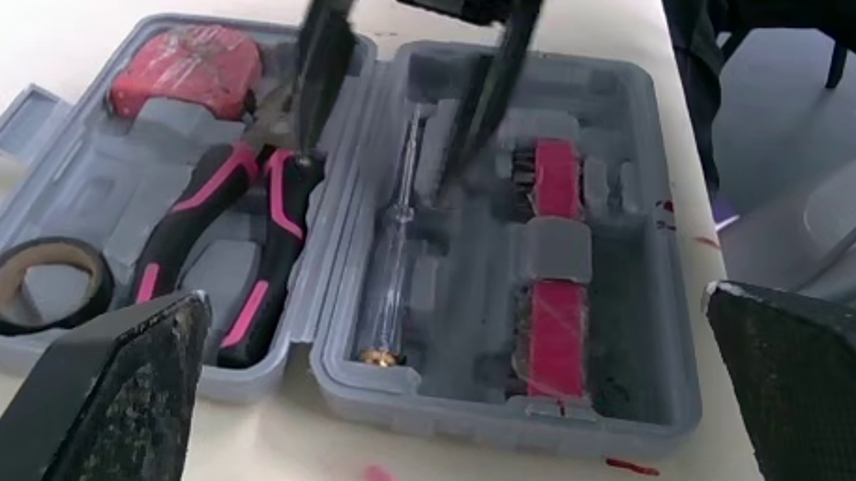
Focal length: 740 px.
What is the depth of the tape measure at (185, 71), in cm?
31.6
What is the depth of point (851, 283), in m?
0.36
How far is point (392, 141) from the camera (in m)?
0.29
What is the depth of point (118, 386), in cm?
7.0
